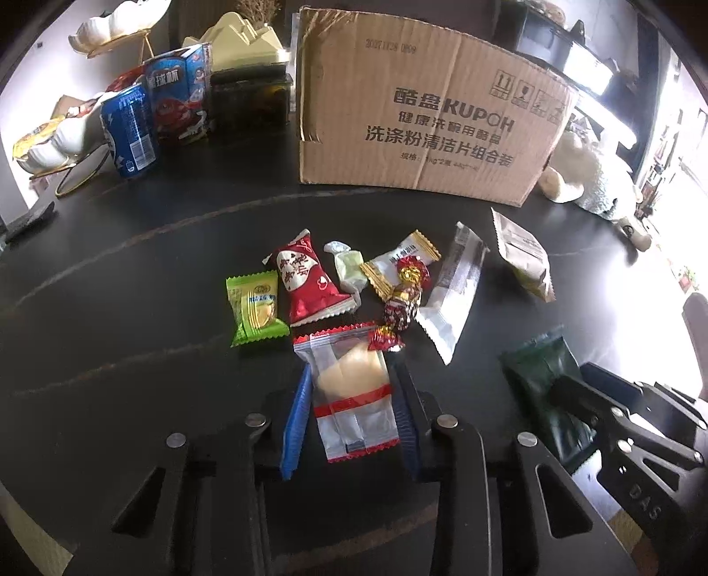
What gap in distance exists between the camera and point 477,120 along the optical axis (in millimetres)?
161

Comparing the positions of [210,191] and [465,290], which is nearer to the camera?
[465,290]

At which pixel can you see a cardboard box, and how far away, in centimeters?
(425, 107), 15.5 centimeters

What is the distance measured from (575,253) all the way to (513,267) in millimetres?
155

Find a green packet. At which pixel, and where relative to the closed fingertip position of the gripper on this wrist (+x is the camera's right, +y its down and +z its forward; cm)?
(254, 307), offset (-5.0, -3.1, 0.5)

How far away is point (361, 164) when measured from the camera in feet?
0.657

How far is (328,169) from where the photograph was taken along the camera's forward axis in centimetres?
20.3

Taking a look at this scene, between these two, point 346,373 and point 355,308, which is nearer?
point 346,373

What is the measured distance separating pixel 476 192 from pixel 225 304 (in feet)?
0.772

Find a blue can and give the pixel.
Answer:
(130, 133)

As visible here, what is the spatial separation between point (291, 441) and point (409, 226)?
0.173 meters

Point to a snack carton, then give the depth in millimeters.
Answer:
[177,98], 210 millimeters

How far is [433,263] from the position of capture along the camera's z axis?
0.586ft

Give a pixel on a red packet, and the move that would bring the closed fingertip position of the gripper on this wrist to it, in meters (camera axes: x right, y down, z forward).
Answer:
(305, 279), offset (-0.023, -0.046, 0.009)

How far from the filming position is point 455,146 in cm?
18.4

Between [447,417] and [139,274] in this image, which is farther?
[139,274]

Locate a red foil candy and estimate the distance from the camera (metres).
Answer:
(404, 294), 0.140 metres

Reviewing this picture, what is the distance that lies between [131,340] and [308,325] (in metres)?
0.114

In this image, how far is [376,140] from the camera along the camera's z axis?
181 millimetres

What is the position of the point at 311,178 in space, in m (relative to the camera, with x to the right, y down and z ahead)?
(-0.032, -0.102, 0.209)

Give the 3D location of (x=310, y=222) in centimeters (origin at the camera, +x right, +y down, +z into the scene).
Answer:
(-2.9, -5.7, 19.2)

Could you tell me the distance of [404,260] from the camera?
160 mm

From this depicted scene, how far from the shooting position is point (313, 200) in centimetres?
20.7
